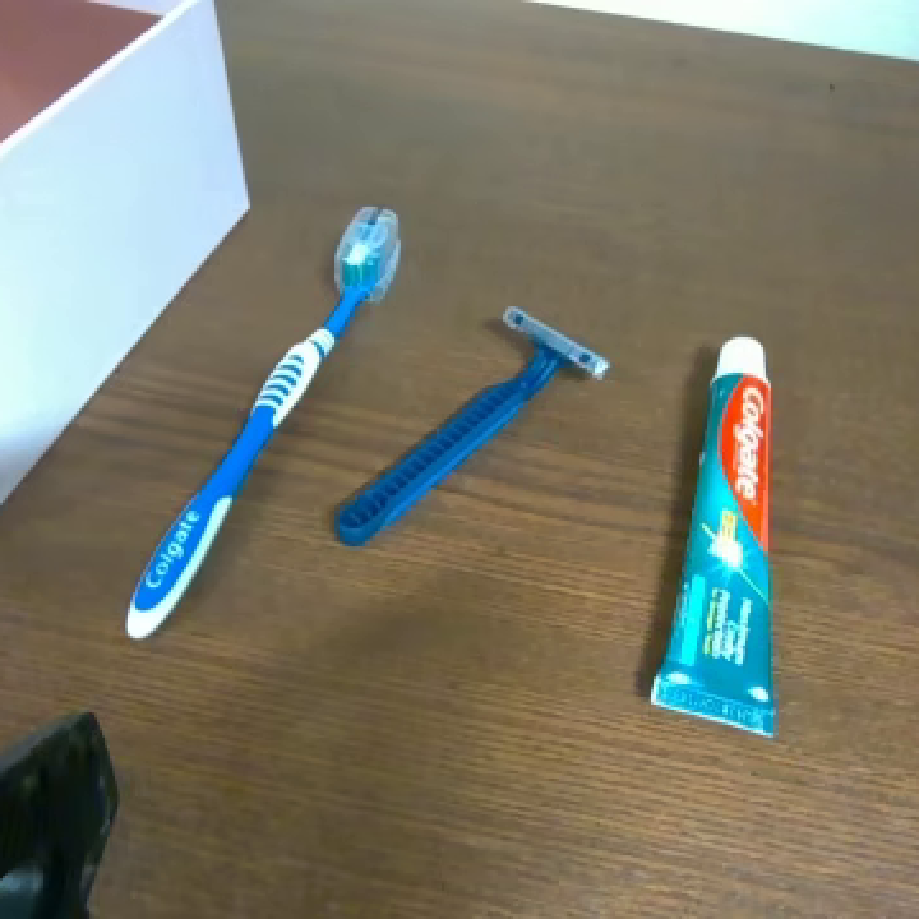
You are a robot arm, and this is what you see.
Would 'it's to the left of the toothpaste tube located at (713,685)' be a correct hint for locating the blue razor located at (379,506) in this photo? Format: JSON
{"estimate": "yes"}
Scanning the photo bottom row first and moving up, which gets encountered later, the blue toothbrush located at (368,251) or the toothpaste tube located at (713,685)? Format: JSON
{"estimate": "the blue toothbrush"}
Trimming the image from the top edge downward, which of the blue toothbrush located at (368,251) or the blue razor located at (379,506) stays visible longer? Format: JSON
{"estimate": "the blue razor"}
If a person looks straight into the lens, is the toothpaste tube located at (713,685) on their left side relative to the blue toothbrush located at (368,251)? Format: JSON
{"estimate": "yes"}
